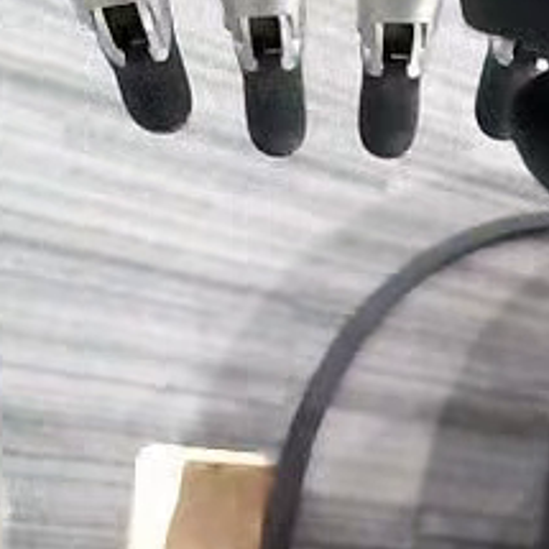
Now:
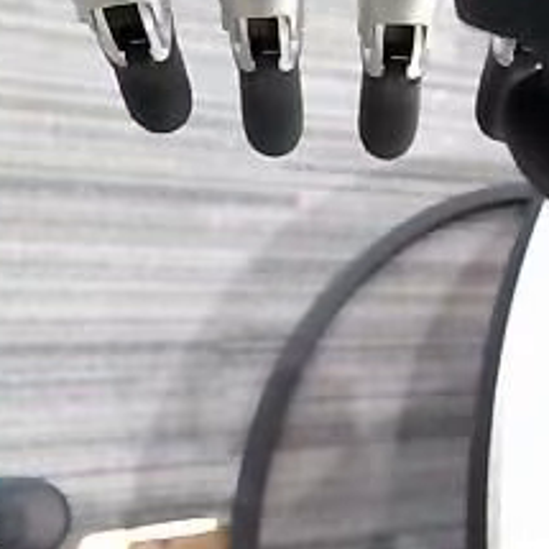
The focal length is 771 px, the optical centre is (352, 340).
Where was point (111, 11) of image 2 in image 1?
on the gripper
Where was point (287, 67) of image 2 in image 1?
on the gripper
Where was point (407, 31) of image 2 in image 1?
on the gripper
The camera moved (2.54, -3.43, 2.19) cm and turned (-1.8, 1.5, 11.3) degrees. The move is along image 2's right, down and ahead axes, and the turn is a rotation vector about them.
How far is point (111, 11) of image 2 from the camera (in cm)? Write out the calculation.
In image 1: it moves with the camera, so can't triangulate
Estimated depth ≈ 14.1 cm
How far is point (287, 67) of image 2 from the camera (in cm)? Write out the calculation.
In image 1: it moves with the camera, so can't triangulate
Estimated depth ≈ 17.3 cm
